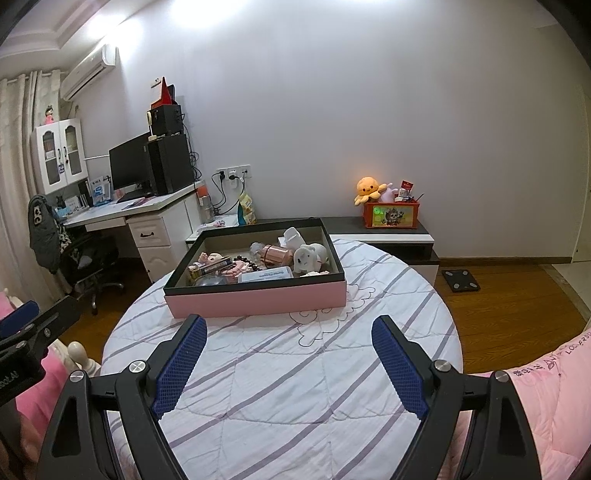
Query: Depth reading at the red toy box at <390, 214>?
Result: 4.3 feet.
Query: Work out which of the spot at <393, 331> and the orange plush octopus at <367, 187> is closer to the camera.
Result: The spot at <393, 331>.
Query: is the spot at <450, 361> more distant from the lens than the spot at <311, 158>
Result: No.
